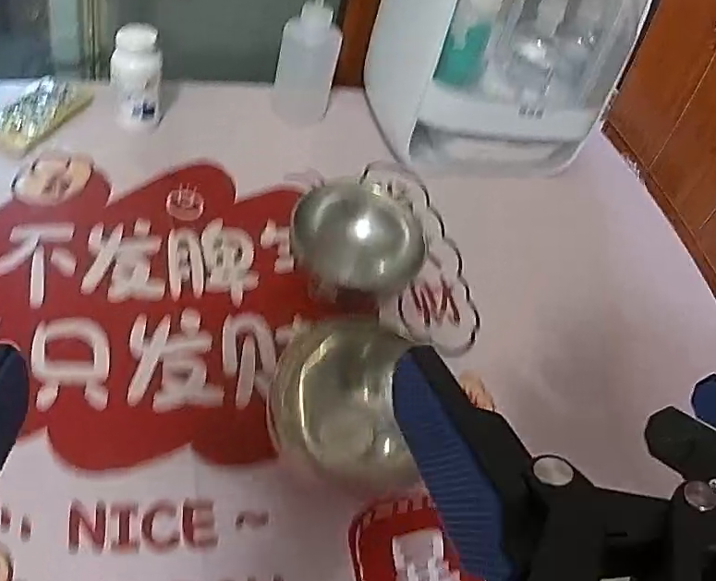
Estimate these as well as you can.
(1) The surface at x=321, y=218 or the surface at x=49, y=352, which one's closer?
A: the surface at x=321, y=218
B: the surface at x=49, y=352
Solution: B: the surface at x=49, y=352
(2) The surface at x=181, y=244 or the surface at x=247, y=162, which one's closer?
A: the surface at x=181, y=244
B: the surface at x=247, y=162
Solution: A: the surface at x=181, y=244
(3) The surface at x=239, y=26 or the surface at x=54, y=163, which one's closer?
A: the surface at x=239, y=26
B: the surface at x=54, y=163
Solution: B: the surface at x=54, y=163
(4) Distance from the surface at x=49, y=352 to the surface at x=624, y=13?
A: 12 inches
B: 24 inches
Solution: B: 24 inches
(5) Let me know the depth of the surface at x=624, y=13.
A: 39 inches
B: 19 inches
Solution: B: 19 inches
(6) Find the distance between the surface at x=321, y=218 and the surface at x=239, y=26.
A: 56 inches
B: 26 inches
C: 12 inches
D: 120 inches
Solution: C: 12 inches
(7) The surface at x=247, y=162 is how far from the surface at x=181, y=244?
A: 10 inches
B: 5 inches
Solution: B: 5 inches
